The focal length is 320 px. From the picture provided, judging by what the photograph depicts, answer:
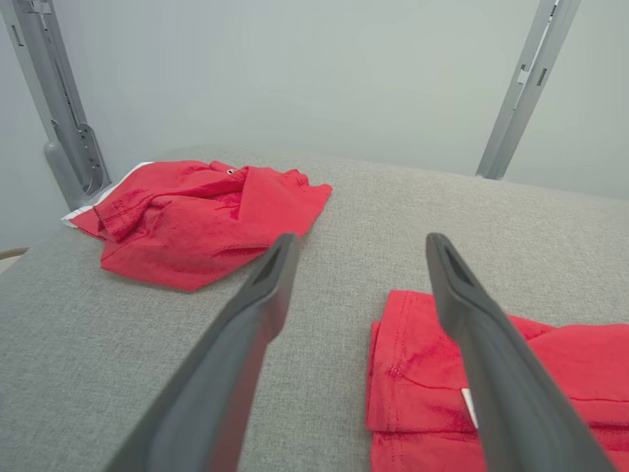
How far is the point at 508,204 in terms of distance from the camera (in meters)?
0.391

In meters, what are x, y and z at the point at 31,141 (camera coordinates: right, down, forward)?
(-0.554, -0.186, 0.664)

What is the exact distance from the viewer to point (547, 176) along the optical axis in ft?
2.407

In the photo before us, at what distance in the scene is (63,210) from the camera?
0.769 metres

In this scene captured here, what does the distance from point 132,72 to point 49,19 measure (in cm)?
17.0

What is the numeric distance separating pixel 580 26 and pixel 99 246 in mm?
865

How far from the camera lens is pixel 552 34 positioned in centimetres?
55.9

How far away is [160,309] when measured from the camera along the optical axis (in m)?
0.250

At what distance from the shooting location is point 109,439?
189 millimetres

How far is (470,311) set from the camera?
73 millimetres

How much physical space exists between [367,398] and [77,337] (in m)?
0.199

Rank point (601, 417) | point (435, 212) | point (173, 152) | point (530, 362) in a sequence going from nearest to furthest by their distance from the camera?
point (530, 362), point (601, 417), point (435, 212), point (173, 152)

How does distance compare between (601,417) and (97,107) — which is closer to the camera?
(601,417)

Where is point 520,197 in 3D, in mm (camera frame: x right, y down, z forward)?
(289, -54, 416)

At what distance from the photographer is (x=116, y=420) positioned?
0.196 metres

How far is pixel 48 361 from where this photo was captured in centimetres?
22.2

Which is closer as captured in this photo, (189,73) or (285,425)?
(285,425)

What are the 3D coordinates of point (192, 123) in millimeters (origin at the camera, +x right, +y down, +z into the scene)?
(-290, -270, 790)

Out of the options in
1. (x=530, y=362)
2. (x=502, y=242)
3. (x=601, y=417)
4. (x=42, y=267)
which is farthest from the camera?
(x=502, y=242)

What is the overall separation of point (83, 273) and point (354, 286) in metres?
0.223

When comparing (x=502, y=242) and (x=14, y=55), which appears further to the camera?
(x=14, y=55)

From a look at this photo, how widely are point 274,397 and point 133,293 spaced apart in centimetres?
13.9

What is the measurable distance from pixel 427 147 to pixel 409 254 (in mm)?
526
